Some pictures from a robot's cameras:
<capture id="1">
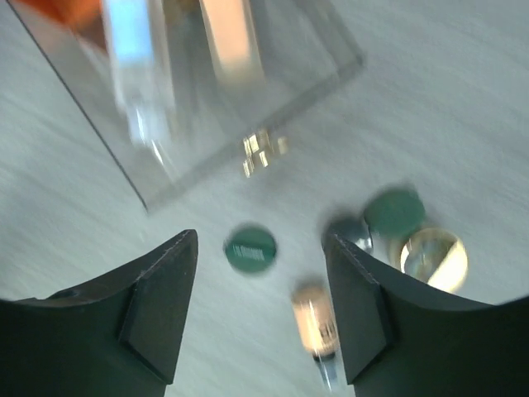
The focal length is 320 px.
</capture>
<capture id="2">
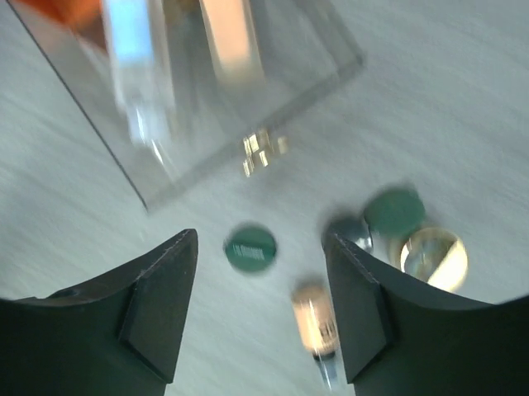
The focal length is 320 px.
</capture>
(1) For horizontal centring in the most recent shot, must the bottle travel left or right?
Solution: Right.
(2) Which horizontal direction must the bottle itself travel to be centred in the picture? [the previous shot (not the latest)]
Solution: Right.
